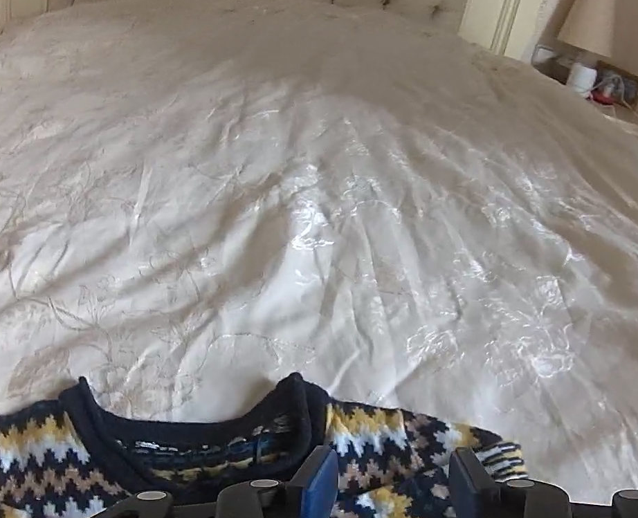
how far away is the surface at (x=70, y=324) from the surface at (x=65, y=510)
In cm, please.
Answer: Around 15.4 cm.
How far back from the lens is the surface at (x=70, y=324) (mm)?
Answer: Around 358 mm.
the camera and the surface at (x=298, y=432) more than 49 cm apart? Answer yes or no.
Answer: No.
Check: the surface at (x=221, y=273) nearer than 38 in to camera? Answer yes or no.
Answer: Yes.
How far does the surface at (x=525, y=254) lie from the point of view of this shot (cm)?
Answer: Around 52.3 cm.
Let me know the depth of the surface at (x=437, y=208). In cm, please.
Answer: Around 58.8 cm.
